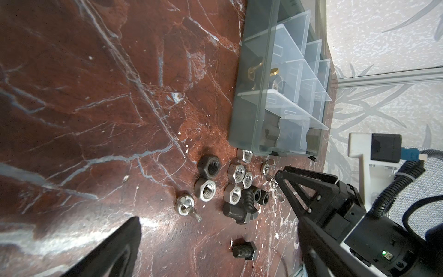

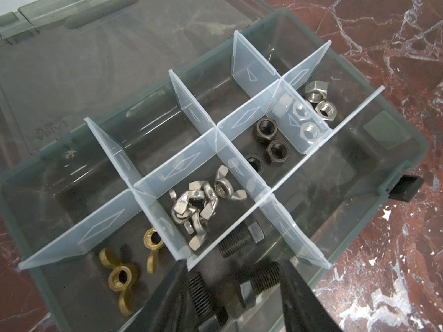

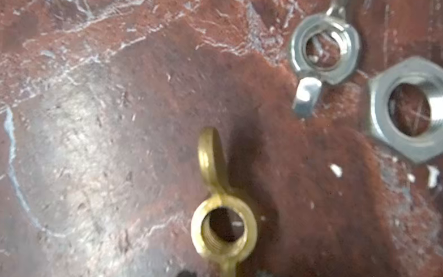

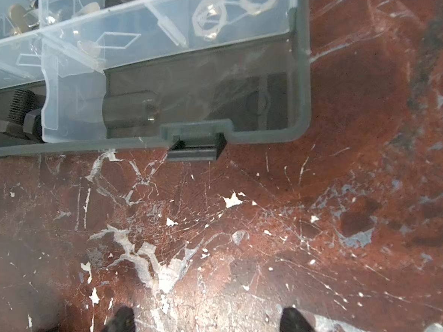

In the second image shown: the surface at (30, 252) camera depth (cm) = 13.2
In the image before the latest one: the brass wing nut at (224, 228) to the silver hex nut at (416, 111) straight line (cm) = 6.3
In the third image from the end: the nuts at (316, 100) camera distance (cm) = 21.0
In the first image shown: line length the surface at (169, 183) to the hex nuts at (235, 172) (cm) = 10.0
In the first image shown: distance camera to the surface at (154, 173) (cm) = 14.3
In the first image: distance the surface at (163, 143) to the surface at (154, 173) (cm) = 2.7
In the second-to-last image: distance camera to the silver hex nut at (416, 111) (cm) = 11.0
